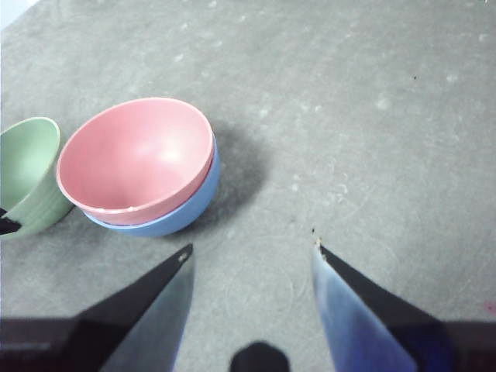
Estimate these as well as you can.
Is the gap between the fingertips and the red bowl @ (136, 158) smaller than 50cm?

Yes

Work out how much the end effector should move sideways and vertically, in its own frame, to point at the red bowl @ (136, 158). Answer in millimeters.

Left: 136mm; down: 46mm

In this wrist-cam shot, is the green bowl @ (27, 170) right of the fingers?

No

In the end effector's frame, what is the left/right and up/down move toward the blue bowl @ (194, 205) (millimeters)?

Left: 54mm; down: 61mm

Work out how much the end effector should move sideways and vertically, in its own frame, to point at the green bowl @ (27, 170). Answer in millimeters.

Left: 298mm; down: 78mm

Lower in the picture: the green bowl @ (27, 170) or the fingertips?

The fingertips

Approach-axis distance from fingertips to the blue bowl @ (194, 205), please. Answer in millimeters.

About 176mm

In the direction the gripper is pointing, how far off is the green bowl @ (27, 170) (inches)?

About 12.7in

